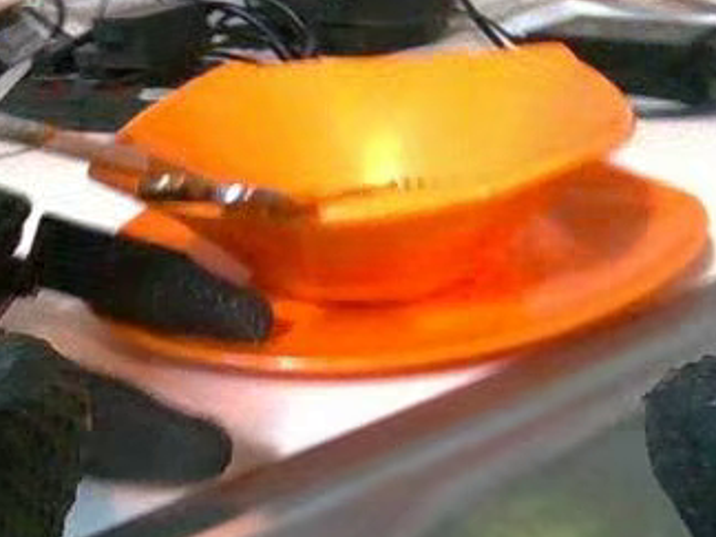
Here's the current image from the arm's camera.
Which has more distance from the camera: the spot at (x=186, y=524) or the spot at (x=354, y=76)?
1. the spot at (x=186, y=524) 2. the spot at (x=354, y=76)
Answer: 2
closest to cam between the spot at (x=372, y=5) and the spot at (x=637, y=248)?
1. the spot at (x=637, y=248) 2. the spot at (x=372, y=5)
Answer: 1
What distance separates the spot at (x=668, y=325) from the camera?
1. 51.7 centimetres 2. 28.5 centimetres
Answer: 2
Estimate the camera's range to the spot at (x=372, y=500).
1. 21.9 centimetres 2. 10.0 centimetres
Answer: 1
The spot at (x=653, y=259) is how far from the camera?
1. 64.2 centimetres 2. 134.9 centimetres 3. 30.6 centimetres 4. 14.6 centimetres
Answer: 3
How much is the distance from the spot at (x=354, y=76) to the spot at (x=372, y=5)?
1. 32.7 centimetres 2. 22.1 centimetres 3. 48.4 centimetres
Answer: 1
